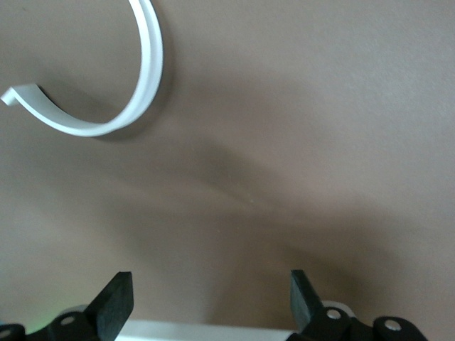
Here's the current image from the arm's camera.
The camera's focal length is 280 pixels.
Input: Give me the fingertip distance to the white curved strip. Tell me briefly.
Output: 10.0in away.
